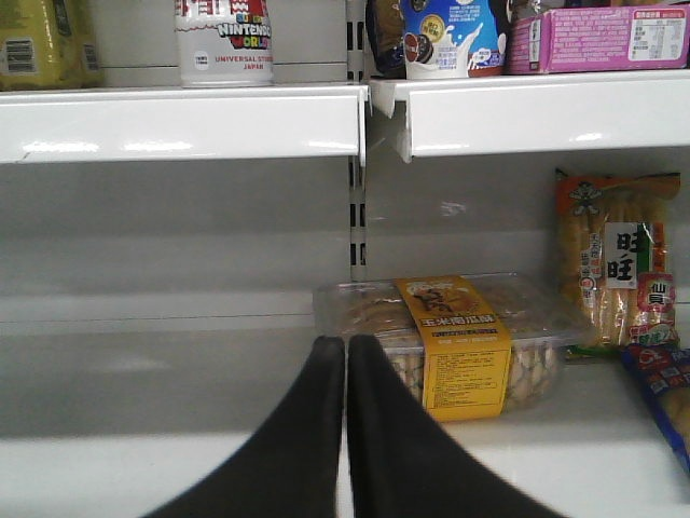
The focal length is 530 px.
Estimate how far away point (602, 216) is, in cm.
56.7
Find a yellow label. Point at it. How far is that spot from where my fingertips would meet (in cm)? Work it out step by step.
Where the fingertips would meet: at (347, 374), depth ≈ 12.0 cm
Yellow label: at (453, 345), depth ≈ 43.3 cm
Forward = object depth − fingertip depth = 43.3 − 12.0 = 31.3 cm
Right of the fingertips ≈ 8.6 cm
Down from the fingertips ≈ 5.4 cm
Distance = √(forward² + right² + down²) = √(31.3² + 8.6² + 5.4²) = 32.9 cm
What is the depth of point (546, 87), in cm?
22.1
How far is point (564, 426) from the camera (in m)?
0.468
